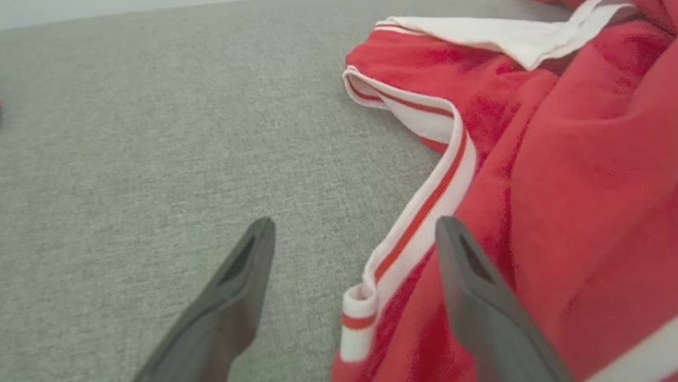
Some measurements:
[request] Can you measure the spot at pixel <93, 158> to the spot at pixel <84, 181> in mm? A rough figure will do.
[reply] 15 millimeters.
[request] From where this photo was taken, how far away is the spot at pixel <195, 13> in mm? A rough figure will do.
[reply] 330 millimeters.
[request] Please identify which of the spot at pixel <84, 181> and the spot at pixel <292, 15> is nearest the camera.
[reply] The spot at pixel <84, 181>.
[request] I'd like the distance from the camera to the spot at pixel <68, 157>. Measure in mm. A rough figure will do.
[reply] 190 millimeters.
